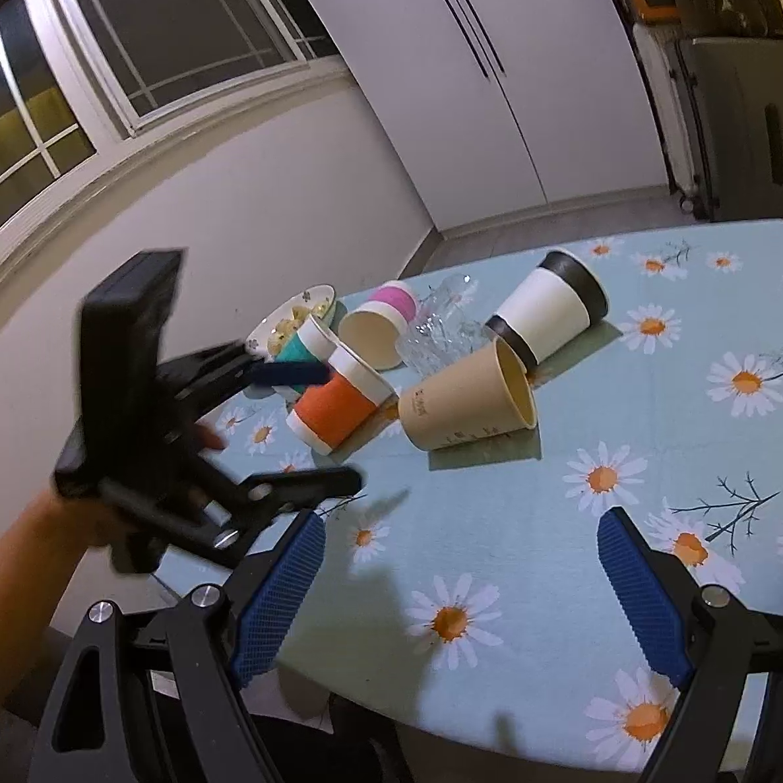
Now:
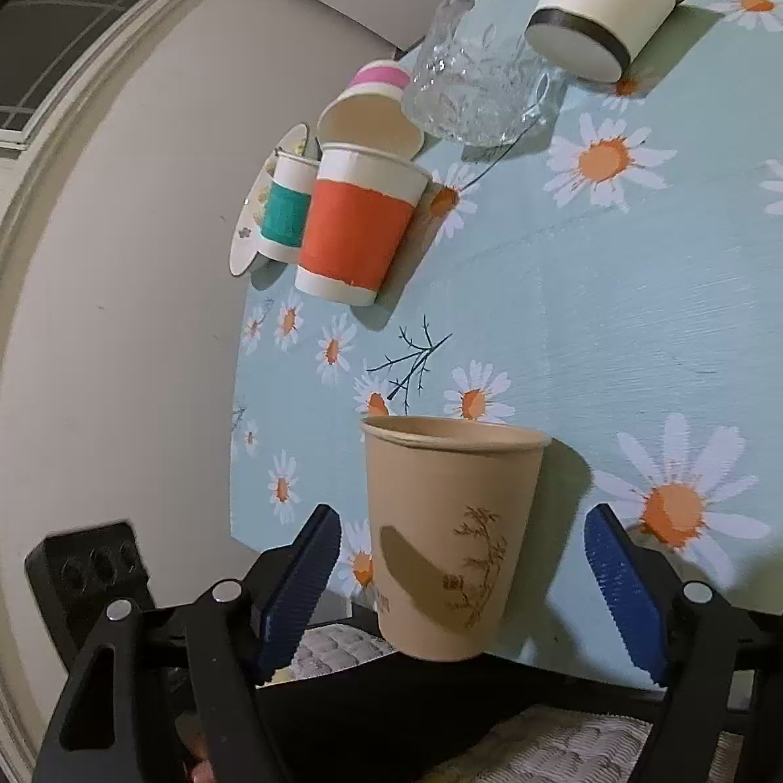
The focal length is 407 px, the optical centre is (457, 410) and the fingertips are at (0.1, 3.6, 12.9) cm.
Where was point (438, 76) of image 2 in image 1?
[421, 338]
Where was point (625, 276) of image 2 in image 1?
[471, 495]
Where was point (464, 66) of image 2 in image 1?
[438, 337]
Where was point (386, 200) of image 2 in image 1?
[361, 397]
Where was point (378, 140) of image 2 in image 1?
[373, 352]
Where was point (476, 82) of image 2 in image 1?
[441, 352]
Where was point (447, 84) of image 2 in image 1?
[424, 346]
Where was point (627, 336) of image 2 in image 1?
[460, 527]
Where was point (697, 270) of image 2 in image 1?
[510, 502]
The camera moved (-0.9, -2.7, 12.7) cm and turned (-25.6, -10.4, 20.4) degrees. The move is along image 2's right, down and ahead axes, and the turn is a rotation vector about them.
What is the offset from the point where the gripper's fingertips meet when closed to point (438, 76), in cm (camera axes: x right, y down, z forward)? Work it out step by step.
Match in image 1: (421, 338)
Lens distortion: too large to triangulate
Depth ≈ 15.7 cm
Right of the camera ≈ -1.0 cm
Down from the camera ≈ -17.2 cm
Offset = (right, down, depth) − fingertips = (-1.0, -17.2, 15.7) − (0.1, 3.6, 12.9) = (-1.1, -20.8, 2.8) cm
Between the fingers? no
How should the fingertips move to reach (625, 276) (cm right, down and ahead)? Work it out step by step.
Match in image 1: (471, 495)
Lens distortion: too large to triangulate
Depth ≈ 14.5 cm
Right of the camera ≈ 6.6 cm
Down from the camera ≈ -5.3 cm
Offset = (right, down, depth) − fingertips = (6.6, -5.3, 14.5) − (0.1, 3.6, 12.9) = (6.5, -8.9, 1.6) cm
Between the fingers? no
